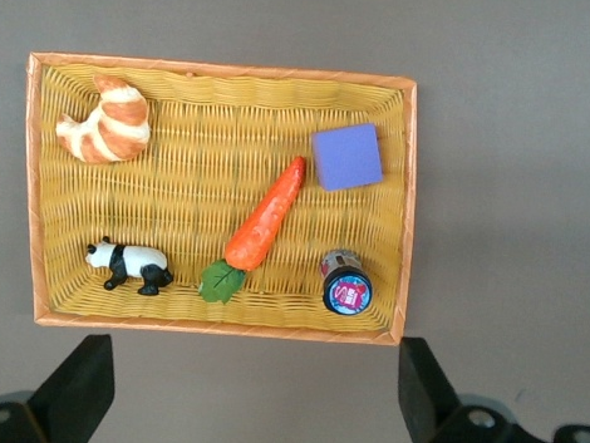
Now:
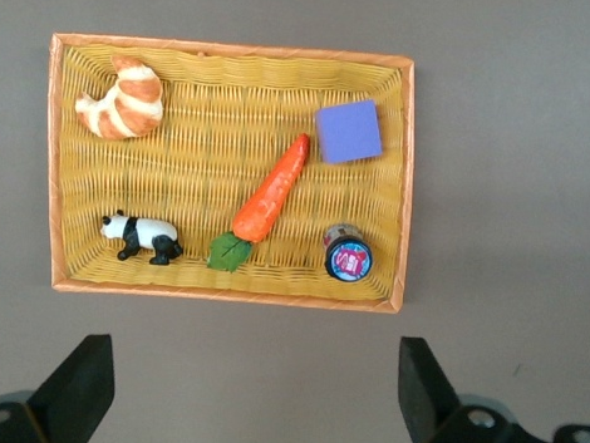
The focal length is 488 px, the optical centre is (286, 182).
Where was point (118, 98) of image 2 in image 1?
[102, 121]
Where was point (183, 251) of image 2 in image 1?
[174, 278]
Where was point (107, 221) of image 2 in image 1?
[92, 250]
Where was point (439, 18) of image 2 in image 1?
[442, 32]
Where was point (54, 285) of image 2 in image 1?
[37, 319]
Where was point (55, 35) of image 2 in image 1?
[33, 55]
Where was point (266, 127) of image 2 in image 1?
[260, 148]
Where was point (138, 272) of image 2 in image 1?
[126, 303]
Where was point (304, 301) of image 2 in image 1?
[301, 334]
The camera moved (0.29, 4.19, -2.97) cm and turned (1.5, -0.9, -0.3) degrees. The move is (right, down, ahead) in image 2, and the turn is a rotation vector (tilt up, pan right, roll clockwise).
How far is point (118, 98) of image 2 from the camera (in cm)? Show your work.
Same point in image 1: (102, 121)
Lens distortion: small
Corrected for the turn = (102, 121) rotated by (-1.5, 0.9, 0.3) degrees = (112, 133)
Shift in y = 133 − 98 = 35 px
Pixels from centre = 133 − 182 = -49 px
Depth = (focal length × move down − pixels from centre × move ahead) ÷ shift = (488 × 4.19 − (-49) × (-2.97)) ÷ 35 = (2044.72 − 145.53) ÷ 35 = 1899.19 ÷ 35 = 54.3 cm
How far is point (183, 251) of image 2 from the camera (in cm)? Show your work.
Same point in image 1: (174, 278)
Lens distortion: small
Corrected for the turn = (174, 278) rotated by (-1.5, 0.9, 0.3) degrees = (181, 290)
Shift in y = 290 − 251 = 39 px
Pixels from centre = 290 − 182 = 108 px
Depth = (focal length × move down − pixels from centre × move ahead) ÷ shift = (488 × 4.19 − 108 × (-2.97)) ÷ 39 = (2044.72 − (-320.76)) ÷ 39 = 2365.48 ÷ 39 = 60.7 cm
